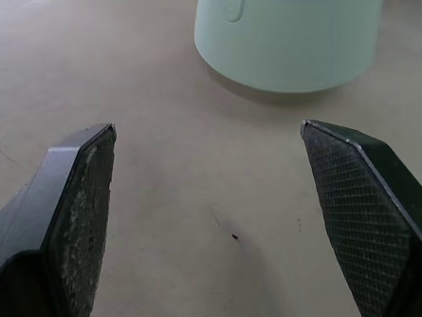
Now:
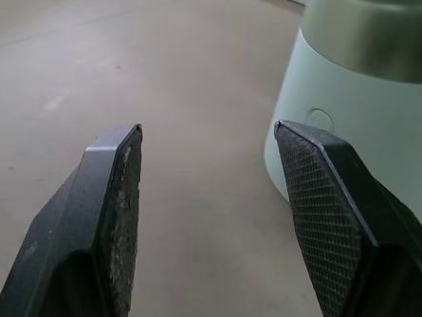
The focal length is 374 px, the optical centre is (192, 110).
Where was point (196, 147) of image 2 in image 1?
[121, 57]
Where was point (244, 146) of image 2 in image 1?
[170, 54]
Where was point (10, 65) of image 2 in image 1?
out of view
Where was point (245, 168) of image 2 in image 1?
[171, 72]
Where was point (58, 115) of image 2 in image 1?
out of view
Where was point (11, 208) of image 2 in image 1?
out of view
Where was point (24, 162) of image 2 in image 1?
out of view
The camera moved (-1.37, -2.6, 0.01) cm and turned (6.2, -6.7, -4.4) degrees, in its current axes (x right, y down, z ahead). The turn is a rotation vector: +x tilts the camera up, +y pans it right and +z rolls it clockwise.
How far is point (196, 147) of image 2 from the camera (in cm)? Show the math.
Same point in image 1: (121, 57)
Lens distortion: small
With the camera's turn undone = (121, 57) rotated by (-6.2, 6.7, 4.4) degrees = (169, 95)
Parallax in y = 95 - 147 = -52 px
Pixels from centre = 95 - 110 = -15 px
Depth = (focal length * move down - pixels from centre * move ahead) / parallax = (374 * (-2.6) - (-15) * 0.01) / (-52) = (-972.4 - (-0.15)) / (-52) = -972.25 / (-52) = 18.7 cm
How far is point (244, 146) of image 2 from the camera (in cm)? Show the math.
Same point in image 1: (170, 54)
Lens distortion: small
With the camera's turn undone = (170, 54) rotated by (-6.2, 6.7, 4.4) degrees = (217, 95)
Parallax in y = 95 - 146 = -51 px
Pixels from centre = 95 - 110 = -15 px
Depth = (focal length * move down - pixels from centre * move ahead) / parallax = (374 * (-2.6) - (-15) * 0.01) / (-51) = (-972.4 - (-0.15)) / (-51) = -972.25 / (-51) = 19.1 cm
